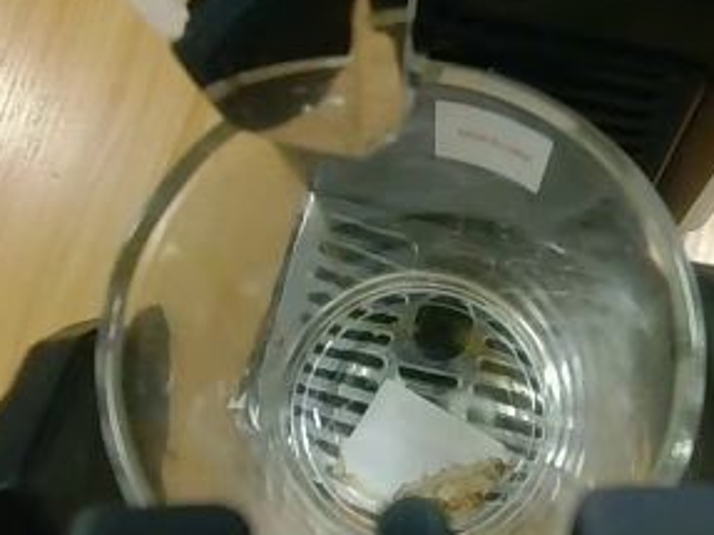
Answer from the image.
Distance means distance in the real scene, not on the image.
spatial distance the spot at pixel <65, 18> to the spot at pixel <414, 434> - 184 mm
spatial distance the spot at pixel <700, 158> to the spot at pixel <476, 105> - 35 mm
spatial distance the spot at pixel <55, 384> to the spot at pixel <371, 419> - 69 mm
